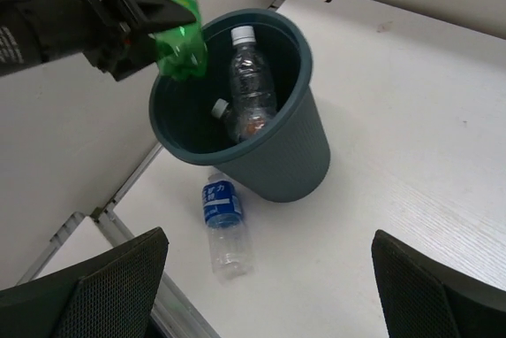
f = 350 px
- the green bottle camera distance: 42.3 cm
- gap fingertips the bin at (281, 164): 33.3 cm
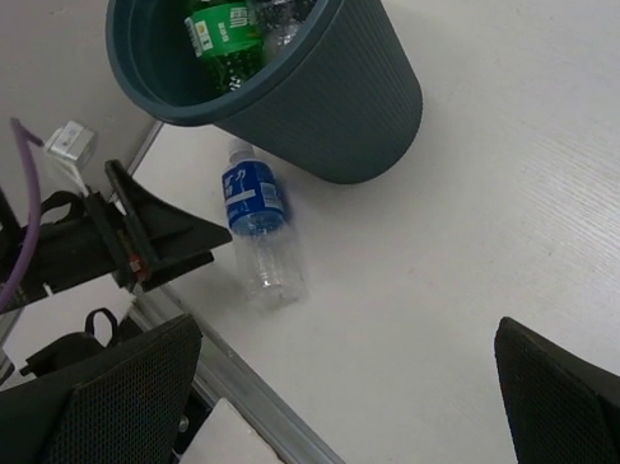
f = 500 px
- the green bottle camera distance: 42.5 cm
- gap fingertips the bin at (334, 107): 29.8 cm
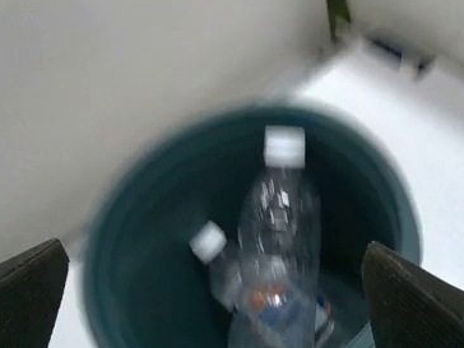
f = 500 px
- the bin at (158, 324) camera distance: 40.7 cm
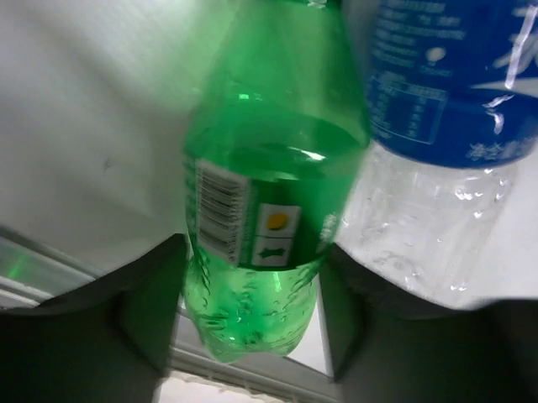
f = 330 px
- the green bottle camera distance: 10.2 cm
